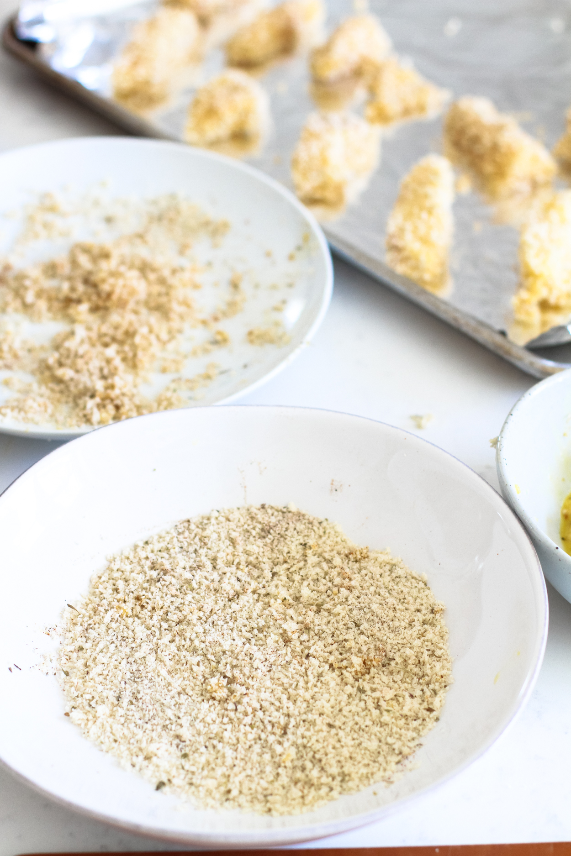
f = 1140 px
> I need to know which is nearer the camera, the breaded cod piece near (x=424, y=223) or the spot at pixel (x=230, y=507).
the spot at pixel (x=230, y=507)
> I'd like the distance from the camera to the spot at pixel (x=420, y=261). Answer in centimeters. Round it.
~50 centimeters
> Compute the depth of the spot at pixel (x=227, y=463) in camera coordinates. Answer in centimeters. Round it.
~40 centimeters
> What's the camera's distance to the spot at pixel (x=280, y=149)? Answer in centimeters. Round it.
~60 centimeters
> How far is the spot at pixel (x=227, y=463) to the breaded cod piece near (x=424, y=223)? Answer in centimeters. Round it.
~17 centimeters
